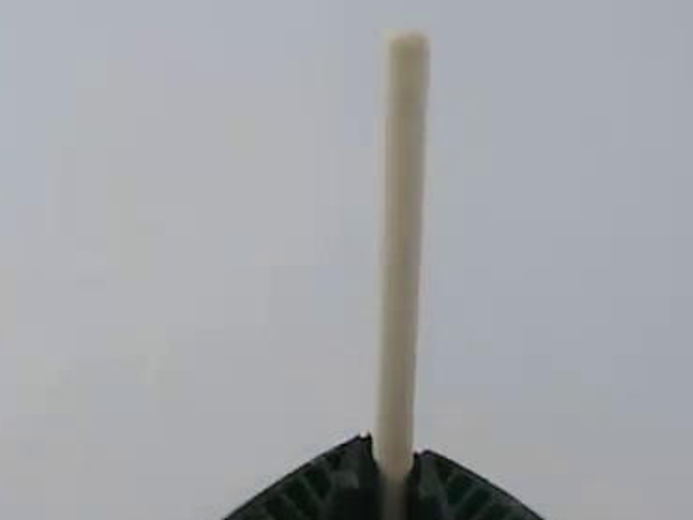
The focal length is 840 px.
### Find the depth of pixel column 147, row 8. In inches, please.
20.2

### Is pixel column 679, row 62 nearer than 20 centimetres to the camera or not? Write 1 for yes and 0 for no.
0

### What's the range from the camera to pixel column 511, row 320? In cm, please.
41.3

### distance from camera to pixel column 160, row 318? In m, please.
0.512

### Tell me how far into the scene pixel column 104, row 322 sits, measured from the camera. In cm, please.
52.9

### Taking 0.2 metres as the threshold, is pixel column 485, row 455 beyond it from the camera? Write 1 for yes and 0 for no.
1

